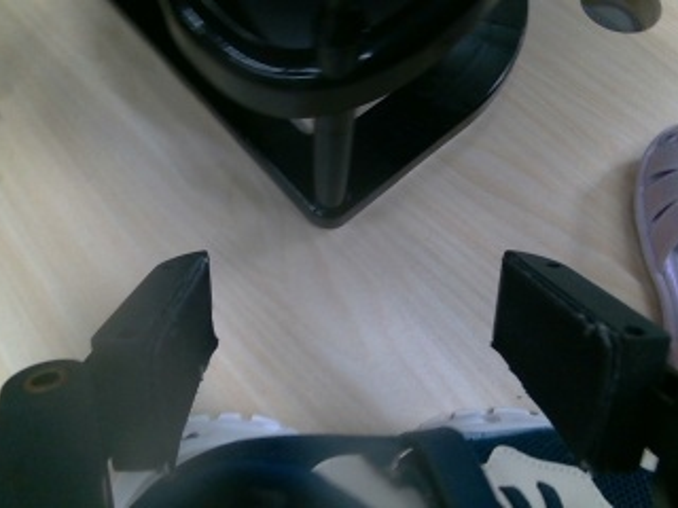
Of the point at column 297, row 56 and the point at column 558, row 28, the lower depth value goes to the point at column 297, row 56.
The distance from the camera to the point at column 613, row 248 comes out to 9.4 inches.
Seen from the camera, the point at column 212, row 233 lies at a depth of 9.3 inches.
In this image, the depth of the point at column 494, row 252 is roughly 9.3 inches.
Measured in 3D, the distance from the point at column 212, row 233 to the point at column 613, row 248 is 8.0 inches.
